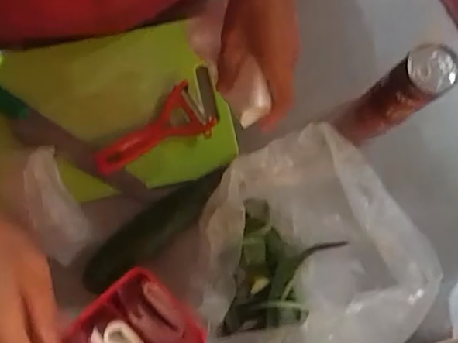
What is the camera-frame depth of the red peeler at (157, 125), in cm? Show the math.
Edges: (107, 176), (194, 102)
Actual span across the view ≈ 13.5 cm
Apparent span = √((194 − 107)² + (176 − 102)²) = 114 px
Focal length ≈ 470 px
Distance = focal length × actual span / apparent span = 470 × 13.5 / 114 = 55.7 cm
